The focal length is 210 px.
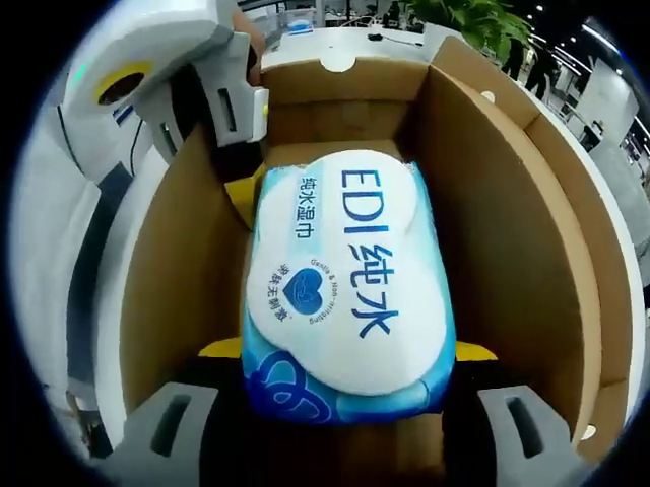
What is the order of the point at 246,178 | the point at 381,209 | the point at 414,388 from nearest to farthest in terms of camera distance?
the point at 414,388 → the point at 381,209 → the point at 246,178

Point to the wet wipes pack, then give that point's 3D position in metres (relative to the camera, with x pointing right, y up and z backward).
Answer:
(348, 274), at (0.003, -0.009, -0.075)

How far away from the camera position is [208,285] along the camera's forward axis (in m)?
0.099

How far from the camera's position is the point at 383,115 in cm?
16.4

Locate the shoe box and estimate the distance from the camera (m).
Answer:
(508, 203), 0.075 m

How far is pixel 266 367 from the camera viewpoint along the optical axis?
0.069 m

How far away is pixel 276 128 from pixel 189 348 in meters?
0.187

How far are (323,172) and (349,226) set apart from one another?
3.3 cm

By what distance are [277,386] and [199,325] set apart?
5.2 cm

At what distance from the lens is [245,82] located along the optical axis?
0.246ft

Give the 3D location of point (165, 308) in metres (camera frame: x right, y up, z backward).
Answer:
(-0.072, -0.025, -0.064)

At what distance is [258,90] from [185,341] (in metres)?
0.128

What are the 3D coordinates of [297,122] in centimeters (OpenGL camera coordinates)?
(-3.8, 11.4, -16.8)

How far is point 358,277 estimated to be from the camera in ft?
0.244

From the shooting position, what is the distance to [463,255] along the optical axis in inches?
4.44

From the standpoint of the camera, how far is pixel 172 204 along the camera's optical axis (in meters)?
0.073

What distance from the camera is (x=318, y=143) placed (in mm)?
193

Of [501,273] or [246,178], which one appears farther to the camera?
[246,178]

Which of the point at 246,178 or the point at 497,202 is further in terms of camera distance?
the point at 246,178
